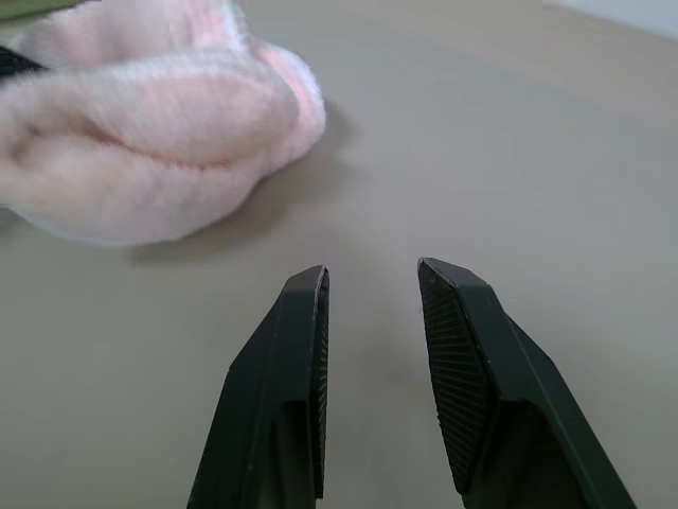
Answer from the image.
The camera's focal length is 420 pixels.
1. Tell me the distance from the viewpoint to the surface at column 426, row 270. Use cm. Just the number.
9.3
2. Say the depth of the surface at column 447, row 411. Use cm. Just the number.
7.7
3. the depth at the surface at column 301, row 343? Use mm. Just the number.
67
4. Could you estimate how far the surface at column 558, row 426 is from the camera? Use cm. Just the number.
5.6
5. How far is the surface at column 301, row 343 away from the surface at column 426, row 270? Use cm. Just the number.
3.8
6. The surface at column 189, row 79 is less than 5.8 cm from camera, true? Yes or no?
No
